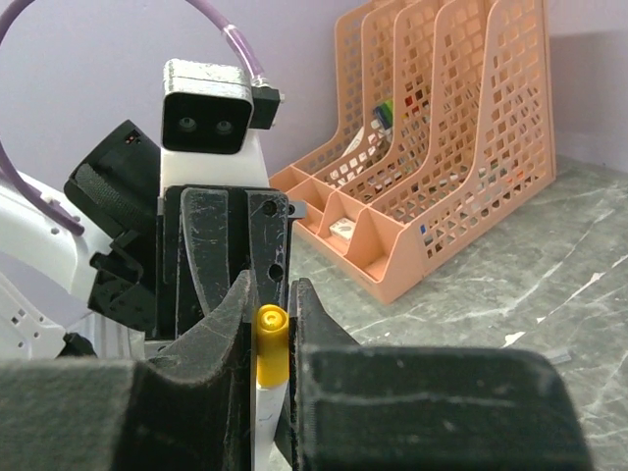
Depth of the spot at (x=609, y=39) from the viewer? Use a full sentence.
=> The depth of the spot at (x=609, y=39) is 0.527 metres.
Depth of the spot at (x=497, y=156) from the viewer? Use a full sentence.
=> The depth of the spot at (x=497, y=156) is 0.557 metres.
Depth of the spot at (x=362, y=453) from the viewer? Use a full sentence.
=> The depth of the spot at (x=362, y=453) is 0.031 metres.
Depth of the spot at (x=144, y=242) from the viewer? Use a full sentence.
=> The depth of the spot at (x=144, y=242) is 0.281 metres.
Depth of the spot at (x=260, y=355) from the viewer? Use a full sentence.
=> The depth of the spot at (x=260, y=355) is 0.129 metres.
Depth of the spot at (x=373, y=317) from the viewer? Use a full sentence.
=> The depth of the spot at (x=373, y=317) is 0.547 metres.
